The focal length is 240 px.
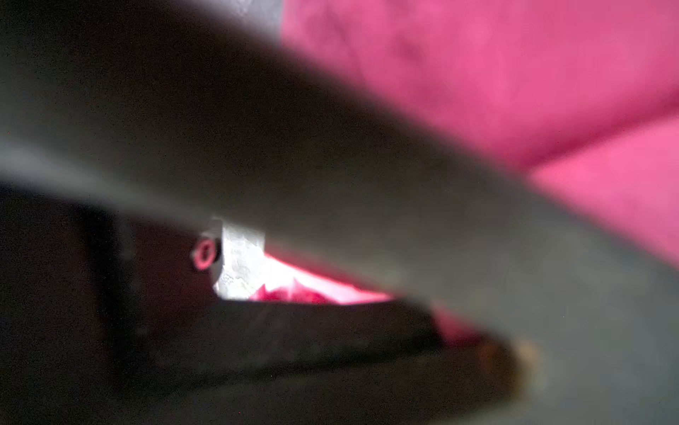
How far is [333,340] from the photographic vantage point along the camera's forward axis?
3.5cm

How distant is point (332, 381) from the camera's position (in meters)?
0.030

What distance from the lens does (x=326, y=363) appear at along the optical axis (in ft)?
0.109

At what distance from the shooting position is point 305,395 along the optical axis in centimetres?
2.9

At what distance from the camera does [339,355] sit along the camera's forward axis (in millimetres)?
34
